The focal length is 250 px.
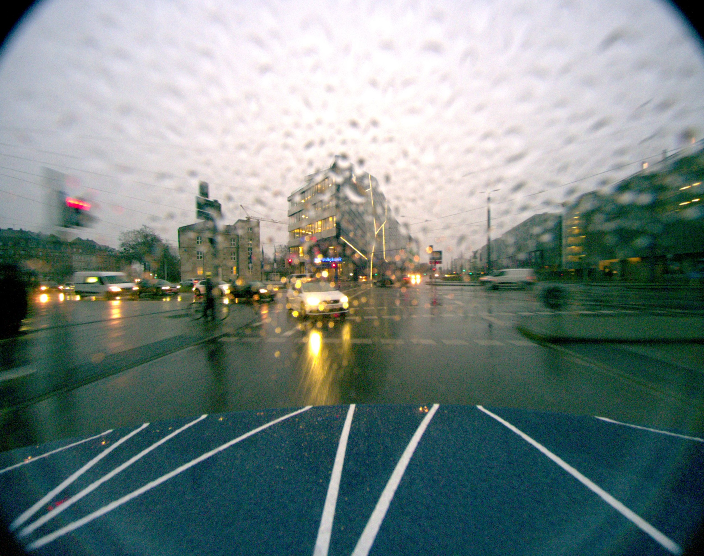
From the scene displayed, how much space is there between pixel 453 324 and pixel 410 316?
77.2 inches

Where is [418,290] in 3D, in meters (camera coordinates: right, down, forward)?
(5.86, 0.89, 22.14)

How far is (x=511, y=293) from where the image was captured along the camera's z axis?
1840 centimetres

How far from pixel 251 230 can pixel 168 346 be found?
61921 millimetres

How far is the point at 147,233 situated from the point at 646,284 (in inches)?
3954

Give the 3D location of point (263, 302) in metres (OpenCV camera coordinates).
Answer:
(-6.33, 1.49, 17.38)

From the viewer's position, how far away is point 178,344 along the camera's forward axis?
255 inches

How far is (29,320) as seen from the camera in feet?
13.6

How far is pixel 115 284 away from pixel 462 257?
75.7 meters

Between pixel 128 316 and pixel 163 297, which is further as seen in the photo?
pixel 163 297

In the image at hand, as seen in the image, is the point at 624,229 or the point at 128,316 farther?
the point at 624,229

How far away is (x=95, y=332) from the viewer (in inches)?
302

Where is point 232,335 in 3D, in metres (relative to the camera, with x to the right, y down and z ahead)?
(-3.76, 1.69, 7.70)

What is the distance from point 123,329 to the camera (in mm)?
8309

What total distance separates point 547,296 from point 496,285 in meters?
19.5

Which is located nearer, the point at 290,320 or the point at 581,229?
the point at 290,320

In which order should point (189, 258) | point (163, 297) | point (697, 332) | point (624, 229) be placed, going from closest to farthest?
1. point (697, 332)
2. point (163, 297)
3. point (189, 258)
4. point (624, 229)

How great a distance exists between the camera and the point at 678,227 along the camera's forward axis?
46135 mm

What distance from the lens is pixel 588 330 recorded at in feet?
20.4

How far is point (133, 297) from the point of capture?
22961mm

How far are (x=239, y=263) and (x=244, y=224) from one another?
520 inches

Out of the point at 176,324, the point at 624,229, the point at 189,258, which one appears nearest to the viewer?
the point at 176,324

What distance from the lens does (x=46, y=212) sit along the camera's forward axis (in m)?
4.15
